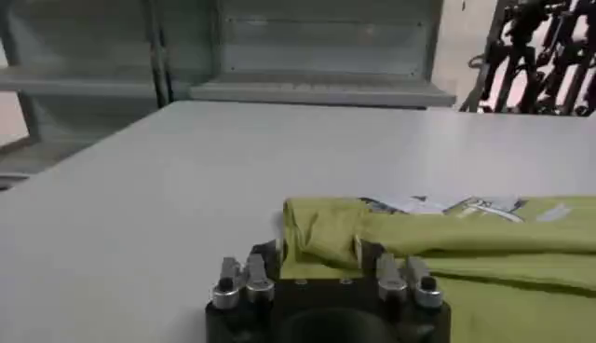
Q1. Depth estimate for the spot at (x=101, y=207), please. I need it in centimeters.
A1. 27.7 centimeters

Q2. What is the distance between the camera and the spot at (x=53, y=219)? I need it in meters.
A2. 0.260 meters

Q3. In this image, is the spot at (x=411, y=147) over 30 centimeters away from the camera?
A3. yes

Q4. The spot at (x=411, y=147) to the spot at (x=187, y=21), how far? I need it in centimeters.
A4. 96.5 centimeters

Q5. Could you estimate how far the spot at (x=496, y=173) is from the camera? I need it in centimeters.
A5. 35.6 centimeters

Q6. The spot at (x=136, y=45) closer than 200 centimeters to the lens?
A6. yes

